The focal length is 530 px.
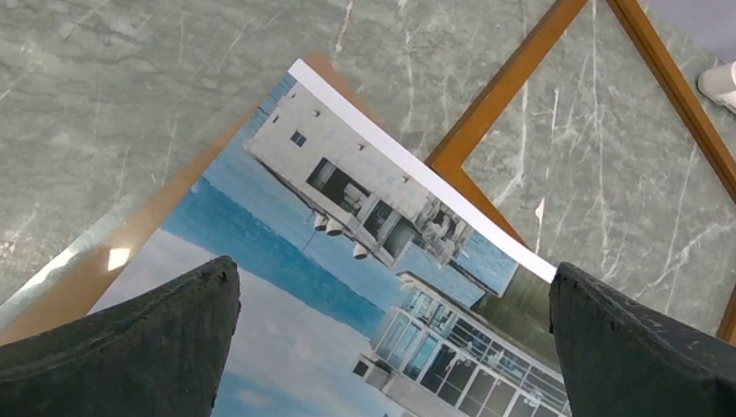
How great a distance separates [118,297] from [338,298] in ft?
0.45

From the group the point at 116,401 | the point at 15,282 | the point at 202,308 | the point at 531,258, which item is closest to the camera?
the point at 116,401

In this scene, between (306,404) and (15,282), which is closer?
(15,282)

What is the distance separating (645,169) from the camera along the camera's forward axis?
558 millimetres

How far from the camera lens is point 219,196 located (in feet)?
1.15

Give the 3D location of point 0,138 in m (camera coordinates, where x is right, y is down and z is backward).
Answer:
(-0.198, -0.038, -0.304)

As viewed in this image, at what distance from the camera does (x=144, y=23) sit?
13.48 inches

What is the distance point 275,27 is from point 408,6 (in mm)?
119

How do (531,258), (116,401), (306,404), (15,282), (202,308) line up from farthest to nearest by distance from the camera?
(531,258) > (306,404) > (15,282) > (202,308) > (116,401)

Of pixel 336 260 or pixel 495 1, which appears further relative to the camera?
pixel 495 1

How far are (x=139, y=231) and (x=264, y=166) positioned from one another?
0.09 meters

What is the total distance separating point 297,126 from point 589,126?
0.31 m

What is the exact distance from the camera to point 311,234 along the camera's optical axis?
0.37 metres

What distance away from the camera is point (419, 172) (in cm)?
41.4

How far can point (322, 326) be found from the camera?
0.37 m

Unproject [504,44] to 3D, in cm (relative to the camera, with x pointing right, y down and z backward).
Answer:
(12.6, -15.1, -48.0)

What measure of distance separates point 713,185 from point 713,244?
0.07 metres

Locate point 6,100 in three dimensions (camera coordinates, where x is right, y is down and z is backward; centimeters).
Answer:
(-19.7, -5.9, -30.6)

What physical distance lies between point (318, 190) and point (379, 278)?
79 millimetres

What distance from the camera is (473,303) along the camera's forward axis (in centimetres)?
42.6

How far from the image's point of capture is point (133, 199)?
0.33 metres

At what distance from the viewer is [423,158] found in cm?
42.7

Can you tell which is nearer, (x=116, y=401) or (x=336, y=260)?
(x=116, y=401)
